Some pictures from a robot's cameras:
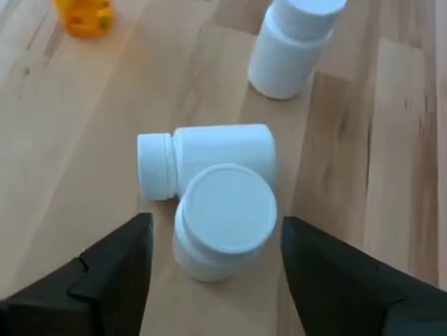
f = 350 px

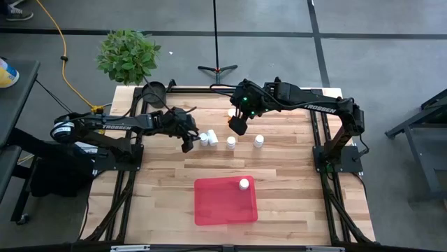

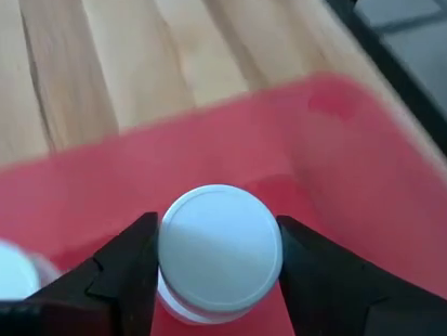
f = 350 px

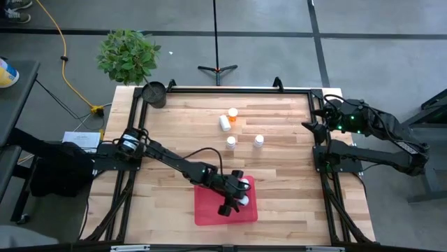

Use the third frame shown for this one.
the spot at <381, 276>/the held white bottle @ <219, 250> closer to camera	the spot at <381, 276>
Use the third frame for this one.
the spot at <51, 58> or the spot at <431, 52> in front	the spot at <51, 58>
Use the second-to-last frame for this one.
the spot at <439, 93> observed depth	158.0 cm
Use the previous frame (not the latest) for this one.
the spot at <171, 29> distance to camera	25.2 cm
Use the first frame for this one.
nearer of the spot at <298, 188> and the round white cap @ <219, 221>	the round white cap @ <219, 221>
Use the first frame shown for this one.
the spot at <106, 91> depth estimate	22.5 cm
